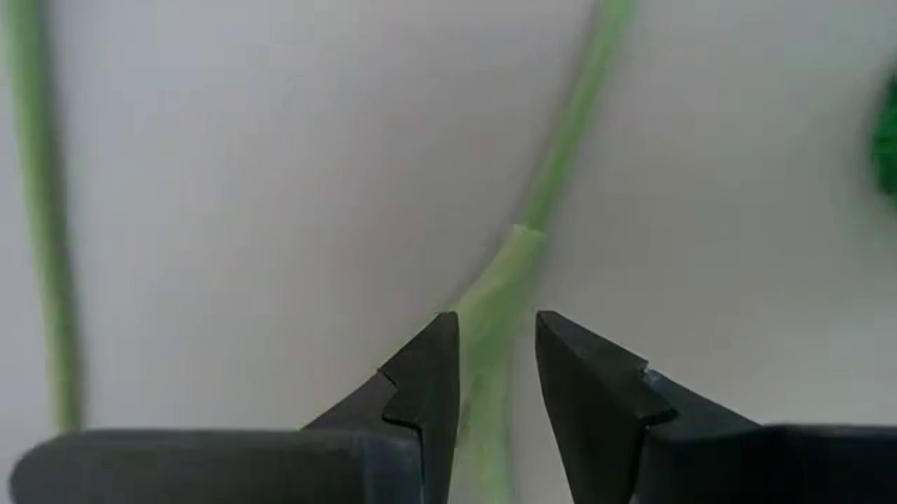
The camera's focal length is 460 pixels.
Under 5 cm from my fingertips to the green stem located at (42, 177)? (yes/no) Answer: No.
